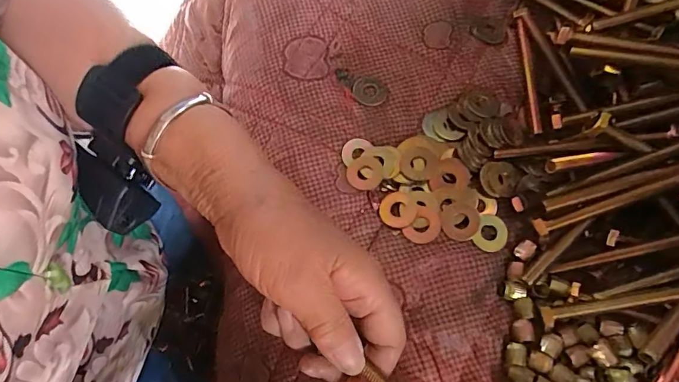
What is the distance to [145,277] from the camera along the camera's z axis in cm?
31.3

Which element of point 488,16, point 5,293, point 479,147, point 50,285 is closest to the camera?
point 5,293

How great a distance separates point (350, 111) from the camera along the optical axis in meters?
0.311

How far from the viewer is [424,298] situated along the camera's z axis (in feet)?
0.871

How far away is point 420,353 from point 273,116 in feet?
0.612

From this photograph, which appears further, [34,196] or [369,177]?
[369,177]

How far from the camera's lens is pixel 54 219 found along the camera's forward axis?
0.218 metres

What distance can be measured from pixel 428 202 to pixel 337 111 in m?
0.090

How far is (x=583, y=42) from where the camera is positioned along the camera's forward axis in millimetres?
292

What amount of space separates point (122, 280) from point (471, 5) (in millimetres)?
335

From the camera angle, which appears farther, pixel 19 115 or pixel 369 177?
pixel 369 177

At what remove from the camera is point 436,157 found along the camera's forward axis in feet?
0.970

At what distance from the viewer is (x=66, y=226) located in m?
0.230

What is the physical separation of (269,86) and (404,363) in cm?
21.2

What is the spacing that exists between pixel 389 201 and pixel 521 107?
0.125 meters

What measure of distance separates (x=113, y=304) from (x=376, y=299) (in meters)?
0.191

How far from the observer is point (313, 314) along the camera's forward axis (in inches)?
7.75

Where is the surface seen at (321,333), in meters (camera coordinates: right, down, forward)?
(-0.009, 0.068, 0.201)

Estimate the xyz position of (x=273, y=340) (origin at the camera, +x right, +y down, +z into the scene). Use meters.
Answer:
(-0.042, 0.095, 0.265)

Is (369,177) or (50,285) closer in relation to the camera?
(50,285)

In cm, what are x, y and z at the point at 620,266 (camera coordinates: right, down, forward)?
(18.0, 4.9, 28.4)

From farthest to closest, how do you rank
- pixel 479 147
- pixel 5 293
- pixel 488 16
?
pixel 488 16
pixel 479 147
pixel 5 293

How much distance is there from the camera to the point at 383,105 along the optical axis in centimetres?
31.7
